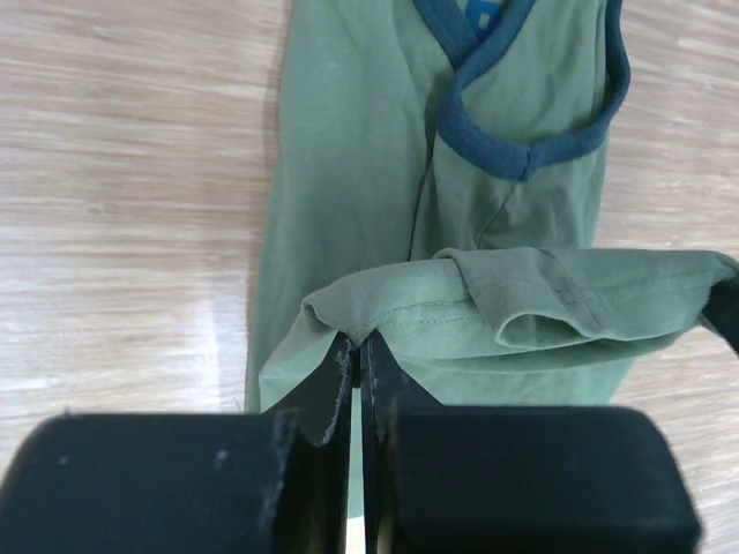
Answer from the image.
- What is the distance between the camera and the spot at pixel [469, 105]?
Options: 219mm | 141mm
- 219mm
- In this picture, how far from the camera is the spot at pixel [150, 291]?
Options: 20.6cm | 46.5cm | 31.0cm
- 20.6cm
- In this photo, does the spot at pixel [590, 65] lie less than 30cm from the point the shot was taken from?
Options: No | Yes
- Yes
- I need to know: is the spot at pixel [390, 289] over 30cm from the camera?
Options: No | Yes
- No
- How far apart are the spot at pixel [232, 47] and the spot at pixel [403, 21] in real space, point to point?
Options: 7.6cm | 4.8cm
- 7.6cm
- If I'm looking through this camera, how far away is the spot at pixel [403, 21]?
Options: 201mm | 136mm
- 201mm
